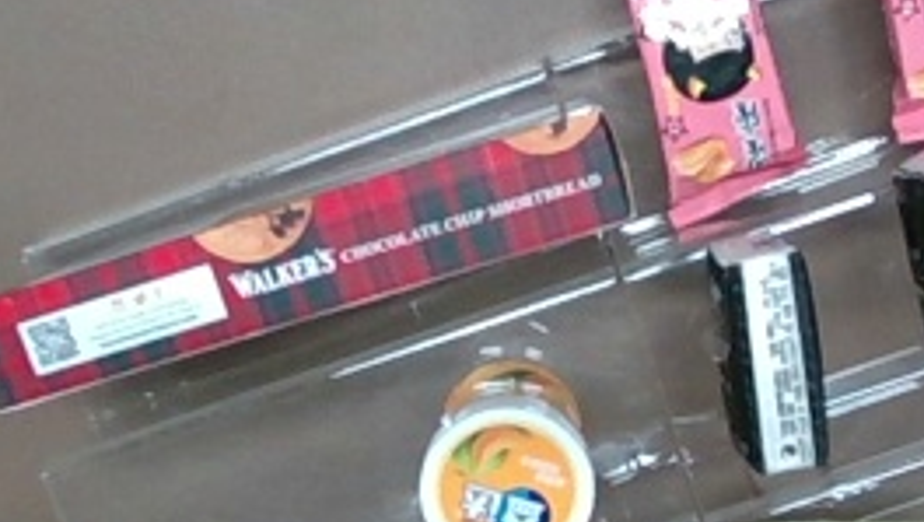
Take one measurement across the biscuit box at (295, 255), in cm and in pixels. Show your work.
Real span ≈ 4.0 cm
Endpoints: (280, 205), (314, 316)
Span in pixels = sqrt((314 - 280)^2 + (316 - 205)^2) = 116 px
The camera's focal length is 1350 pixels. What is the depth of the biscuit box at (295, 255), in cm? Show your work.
Depth = focal length * real span / span in pixels = 1350 * 4.0 / 116 = 46.6 cm
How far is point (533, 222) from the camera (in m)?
0.467
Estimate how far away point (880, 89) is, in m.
0.562
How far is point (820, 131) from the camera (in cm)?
56.6
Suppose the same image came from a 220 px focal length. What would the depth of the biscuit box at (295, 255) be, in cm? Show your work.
Depth = focal length * real span / span in pixels = 220 * 4.0 / 116 = 7.6 cm
